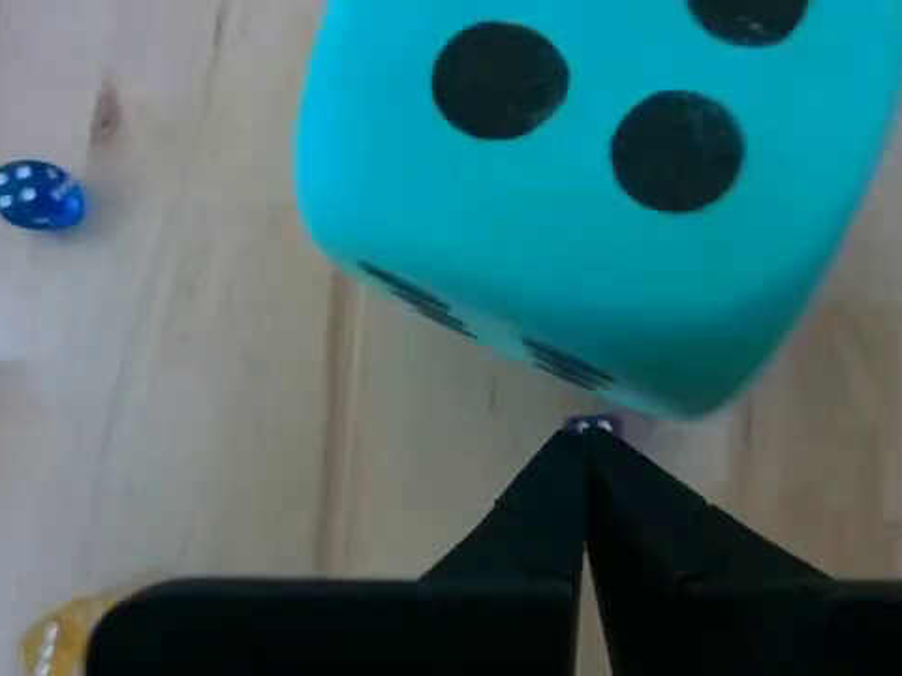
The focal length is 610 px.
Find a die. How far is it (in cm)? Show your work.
Pixel: (587, 162)
Edge pixels: (301, 209), (855, 209)
Apparent size = 855 − 301 = 554 px
Real size ≈ 7.8 cm
Depth = focal length × real size / apparent size = 610 × 7.8 / 554 = 8.6 cm
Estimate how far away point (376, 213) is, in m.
0.083
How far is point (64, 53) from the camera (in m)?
0.169
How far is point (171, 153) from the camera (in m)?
0.165
